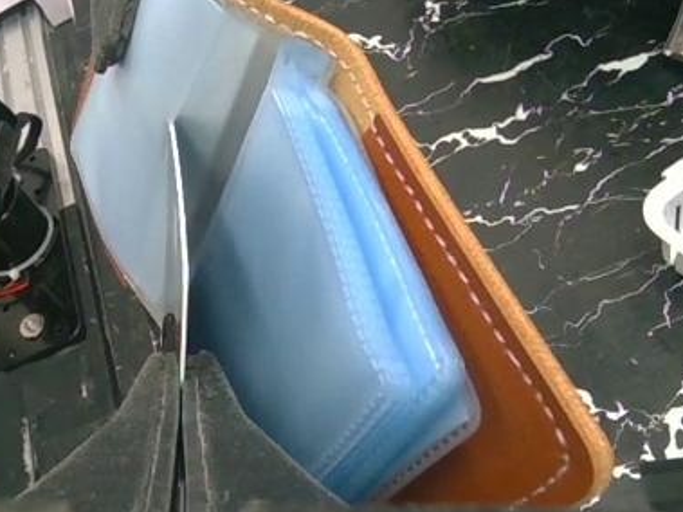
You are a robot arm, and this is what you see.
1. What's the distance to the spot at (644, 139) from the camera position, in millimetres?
499 millimetres
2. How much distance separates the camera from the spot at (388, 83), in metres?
0.57 metres
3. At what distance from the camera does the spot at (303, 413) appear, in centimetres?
13 centimetres
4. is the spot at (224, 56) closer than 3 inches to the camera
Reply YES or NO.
NO
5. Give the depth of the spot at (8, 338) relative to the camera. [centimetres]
52 centimetres
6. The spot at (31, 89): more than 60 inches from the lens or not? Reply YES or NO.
NO
